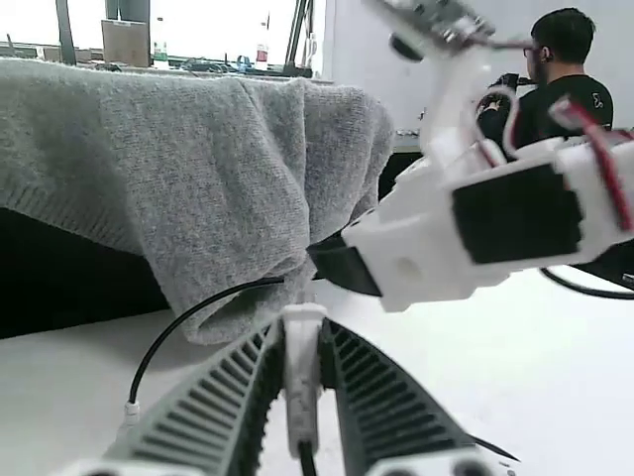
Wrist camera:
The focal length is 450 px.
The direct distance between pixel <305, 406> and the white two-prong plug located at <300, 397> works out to 0.3 cm.
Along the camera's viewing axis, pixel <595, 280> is 62.2 cm out.
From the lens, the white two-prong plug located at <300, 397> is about 12.1 cm away.
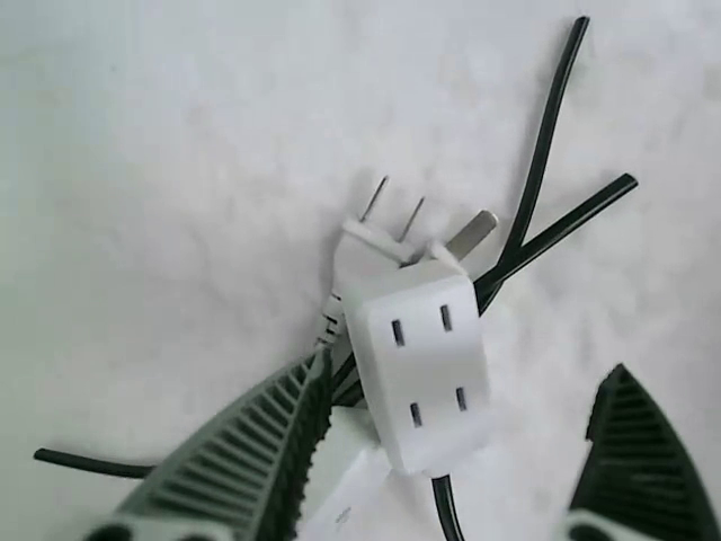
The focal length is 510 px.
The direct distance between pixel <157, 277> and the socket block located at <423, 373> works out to 9.7 cm.
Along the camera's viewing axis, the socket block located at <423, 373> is 12.3 cm out.
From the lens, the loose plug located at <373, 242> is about 15.9 cm away.
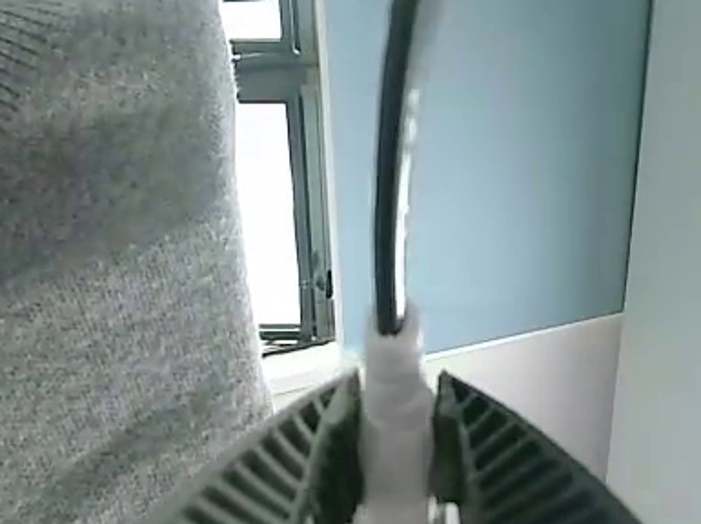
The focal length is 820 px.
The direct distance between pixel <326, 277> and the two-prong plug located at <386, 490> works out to 223.6 cm.
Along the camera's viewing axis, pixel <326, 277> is 235.7 cm out.
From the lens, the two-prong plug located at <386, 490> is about 12.3 cm away.
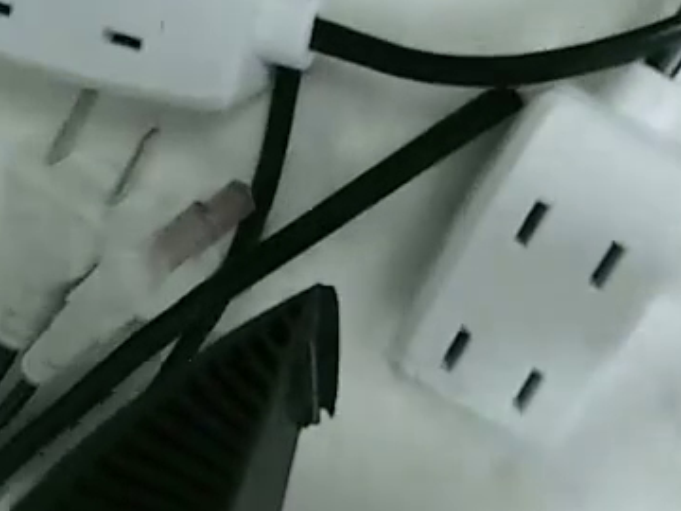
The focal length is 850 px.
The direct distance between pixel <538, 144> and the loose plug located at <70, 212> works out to 8.6 cm.
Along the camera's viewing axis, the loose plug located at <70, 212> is 16.2 cm out.
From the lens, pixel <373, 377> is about 16.2 cm away.
